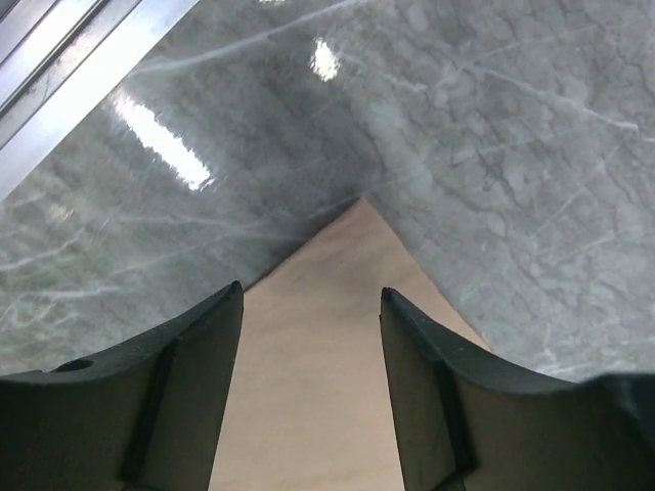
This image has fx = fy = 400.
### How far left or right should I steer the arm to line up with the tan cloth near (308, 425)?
0.005 m to the left.

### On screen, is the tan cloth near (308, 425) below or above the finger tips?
Below.

